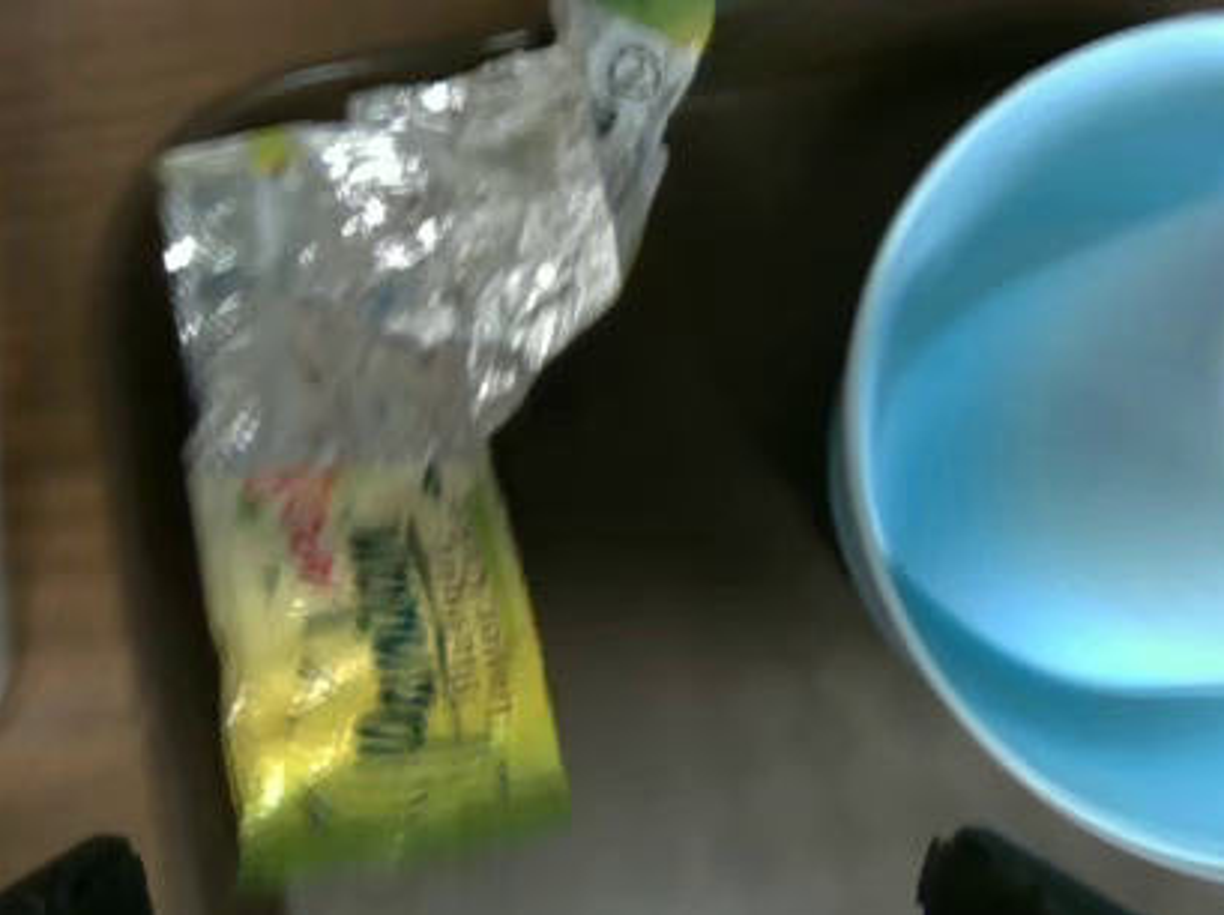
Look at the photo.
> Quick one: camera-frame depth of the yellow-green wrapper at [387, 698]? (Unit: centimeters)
~17 cm.
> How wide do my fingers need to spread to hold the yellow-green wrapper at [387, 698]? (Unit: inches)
~2 in.
